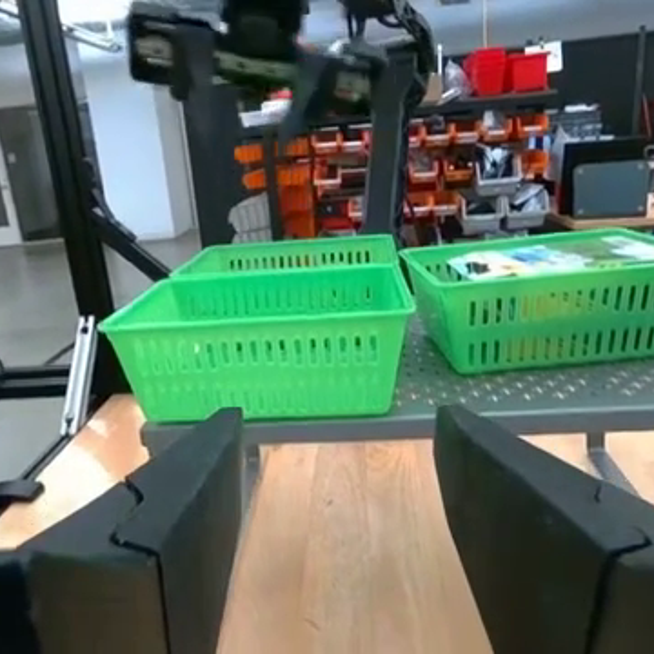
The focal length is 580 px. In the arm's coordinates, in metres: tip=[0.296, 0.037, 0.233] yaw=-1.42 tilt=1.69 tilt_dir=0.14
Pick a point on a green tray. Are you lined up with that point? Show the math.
Green tray: pixel (594, 315)
Spot straight below the gripper: below the image
Error right in the image ≈ 0.154 m
Error up in the image ≈ 0.201 m
Image right, in the arm's axes = (cos(yaw), sin(yaw)) = (cos(-1.42), sin(-1.42)) = (0.150, -0.989)
Image up, in the arm's axes = (-sin(yaw), cos(yaw)) = (0.989, 0.150)
Move = error right × image right + error up × image up = 0.154 × (0.150, -0.989) + 0.201 × (0.989, 0.150) = (0.222, -0.122) m
Goal = tip + move = (0.296, 0.037) + (0.222, -0.122) = (0.518, -0.085) m
Distance to move = √(0.222² + (-0.122)²) = 0.253 m
Lined up (within 0.02 m)? 0.253 ≥ 0.02, so no
